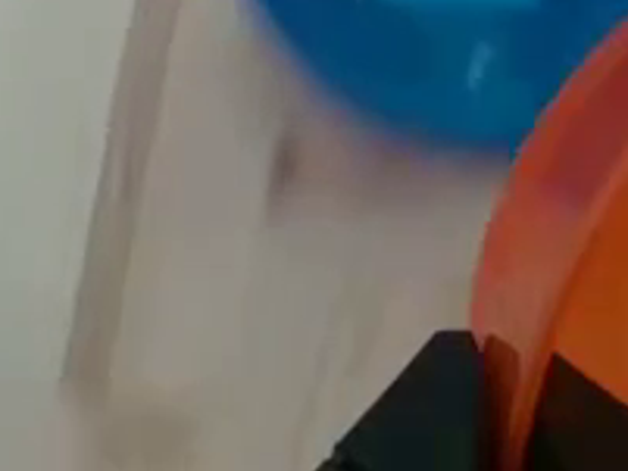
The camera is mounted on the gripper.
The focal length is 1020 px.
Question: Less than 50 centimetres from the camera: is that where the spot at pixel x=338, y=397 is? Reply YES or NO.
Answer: YES

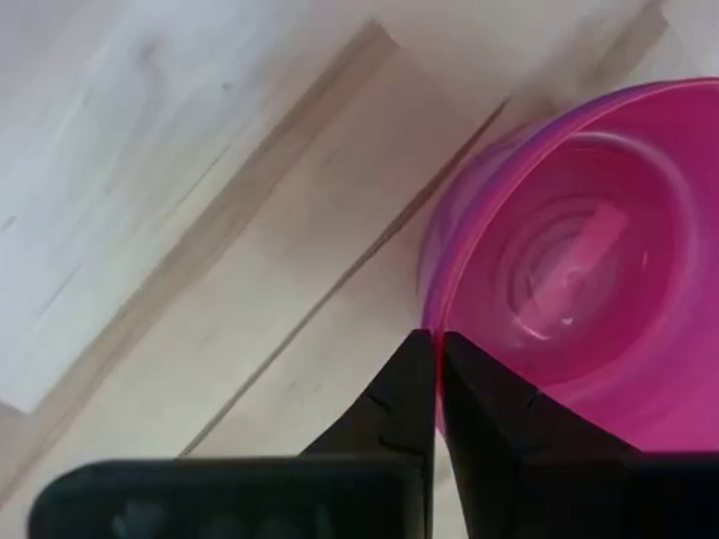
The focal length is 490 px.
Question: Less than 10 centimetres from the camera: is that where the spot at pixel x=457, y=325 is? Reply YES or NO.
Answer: NO

